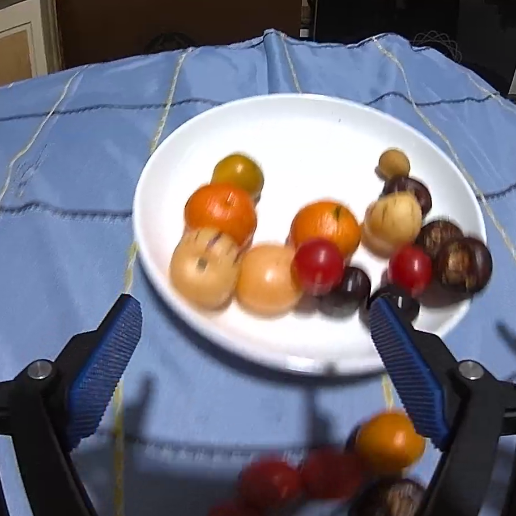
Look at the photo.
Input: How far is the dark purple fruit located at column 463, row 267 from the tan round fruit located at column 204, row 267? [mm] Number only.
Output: 147
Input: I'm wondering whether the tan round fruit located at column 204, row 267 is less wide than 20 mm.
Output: No
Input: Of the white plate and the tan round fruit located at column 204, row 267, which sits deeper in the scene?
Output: white plate
